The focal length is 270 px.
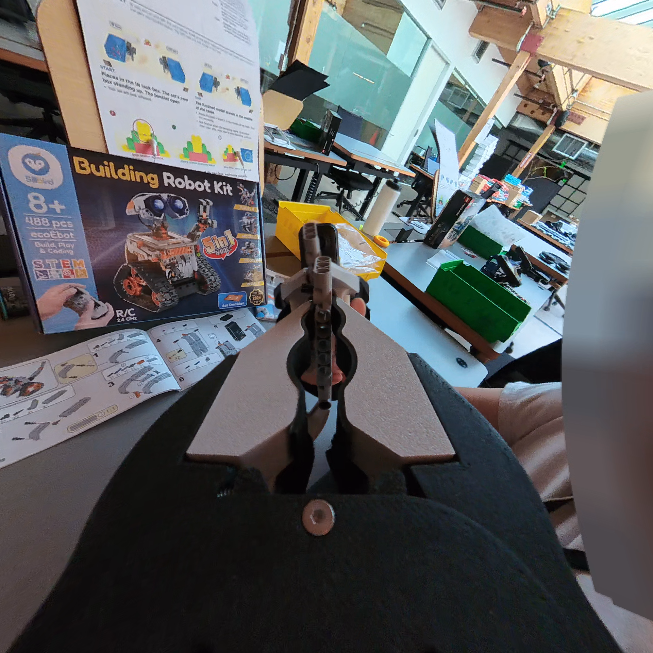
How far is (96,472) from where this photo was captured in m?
0.290

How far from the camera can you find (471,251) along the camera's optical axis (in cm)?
160.2

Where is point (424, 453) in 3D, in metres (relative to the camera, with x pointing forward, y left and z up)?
(0.064, -0.023, -0.030)

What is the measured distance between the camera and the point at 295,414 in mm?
74

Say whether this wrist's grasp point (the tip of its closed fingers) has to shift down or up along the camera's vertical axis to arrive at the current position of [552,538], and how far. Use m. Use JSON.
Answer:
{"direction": "down", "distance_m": 0.053}

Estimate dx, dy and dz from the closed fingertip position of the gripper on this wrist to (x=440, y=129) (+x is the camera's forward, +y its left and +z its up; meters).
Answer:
(1.160, -0.547, 0.932)

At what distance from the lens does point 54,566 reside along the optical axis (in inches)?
9.30

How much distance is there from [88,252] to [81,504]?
0.953ft

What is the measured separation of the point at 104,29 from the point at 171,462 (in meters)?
0.559

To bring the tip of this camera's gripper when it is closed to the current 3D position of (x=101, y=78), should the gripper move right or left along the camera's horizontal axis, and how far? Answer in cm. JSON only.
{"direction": "left", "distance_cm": 29.9}

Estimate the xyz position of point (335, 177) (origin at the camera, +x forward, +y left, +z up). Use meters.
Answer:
(3.128, -0.103, 1.707)

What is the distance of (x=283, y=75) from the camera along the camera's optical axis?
1535mm

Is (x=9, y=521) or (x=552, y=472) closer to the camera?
(x=9, y=521)

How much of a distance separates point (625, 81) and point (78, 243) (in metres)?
7.113

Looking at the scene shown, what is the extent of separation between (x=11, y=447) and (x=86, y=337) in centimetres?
15.3

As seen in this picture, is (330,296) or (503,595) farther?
(330,296)

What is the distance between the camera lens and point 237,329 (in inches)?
19.98

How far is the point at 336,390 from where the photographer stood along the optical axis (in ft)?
0.855

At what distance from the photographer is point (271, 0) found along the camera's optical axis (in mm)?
3190

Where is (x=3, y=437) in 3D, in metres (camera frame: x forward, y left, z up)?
(0.281, 0.332, -0.114)

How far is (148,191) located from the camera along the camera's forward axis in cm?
38.4

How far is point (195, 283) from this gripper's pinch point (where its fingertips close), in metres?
0.364

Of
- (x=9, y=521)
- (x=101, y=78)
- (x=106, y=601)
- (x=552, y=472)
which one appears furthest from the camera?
(x=101, y=78)

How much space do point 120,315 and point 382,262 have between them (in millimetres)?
644

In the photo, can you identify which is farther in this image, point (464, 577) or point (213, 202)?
point (213, 202)

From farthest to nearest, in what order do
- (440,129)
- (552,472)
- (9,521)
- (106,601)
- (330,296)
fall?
(440,129) > (552,472) > (9,521) > (330,296) > (106,601)

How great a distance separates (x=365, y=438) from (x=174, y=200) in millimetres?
465
